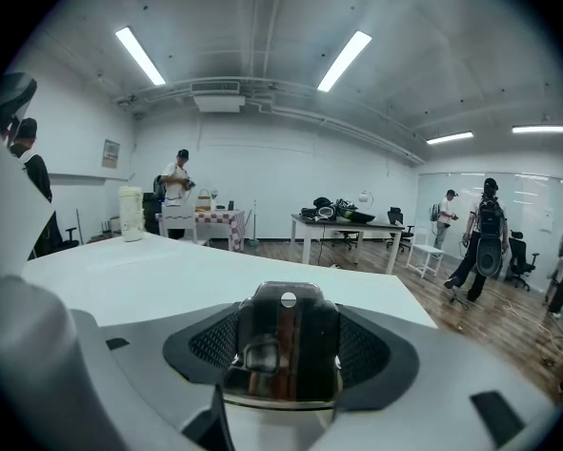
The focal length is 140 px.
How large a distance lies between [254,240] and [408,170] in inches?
200.59

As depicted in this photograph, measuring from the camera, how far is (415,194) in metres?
3.693

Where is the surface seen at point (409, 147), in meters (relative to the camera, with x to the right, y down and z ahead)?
(3.877, -2.465, 3.162)

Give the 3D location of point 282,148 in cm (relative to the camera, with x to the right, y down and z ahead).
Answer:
(0.9, -165.4, 286.7)

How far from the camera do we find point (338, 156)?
10.175 ft

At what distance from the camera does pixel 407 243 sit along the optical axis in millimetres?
3073

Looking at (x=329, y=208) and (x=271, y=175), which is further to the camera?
(x=271, y=175)

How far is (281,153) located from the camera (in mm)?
2881

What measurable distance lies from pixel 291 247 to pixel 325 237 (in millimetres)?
1708

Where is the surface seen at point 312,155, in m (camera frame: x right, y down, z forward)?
(0.693, -1.571, 3.003)

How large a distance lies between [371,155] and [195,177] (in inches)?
168.20

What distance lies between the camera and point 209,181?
2727mm

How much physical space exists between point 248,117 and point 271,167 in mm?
1199

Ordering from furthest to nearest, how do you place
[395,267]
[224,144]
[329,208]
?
1. [224,144]
2. [395,267]
3. [329,208]

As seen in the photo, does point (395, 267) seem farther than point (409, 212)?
No

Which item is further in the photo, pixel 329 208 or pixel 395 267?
pixel 395 267

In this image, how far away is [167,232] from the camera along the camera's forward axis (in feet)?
4.140

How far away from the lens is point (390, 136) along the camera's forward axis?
3.039 meters

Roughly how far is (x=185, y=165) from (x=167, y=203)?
1212 millimetres

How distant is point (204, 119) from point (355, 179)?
374.4 centimetres

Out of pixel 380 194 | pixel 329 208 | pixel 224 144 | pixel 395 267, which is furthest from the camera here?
pixel 380 194

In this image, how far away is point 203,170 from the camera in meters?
2.661

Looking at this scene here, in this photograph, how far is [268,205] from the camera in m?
3.050
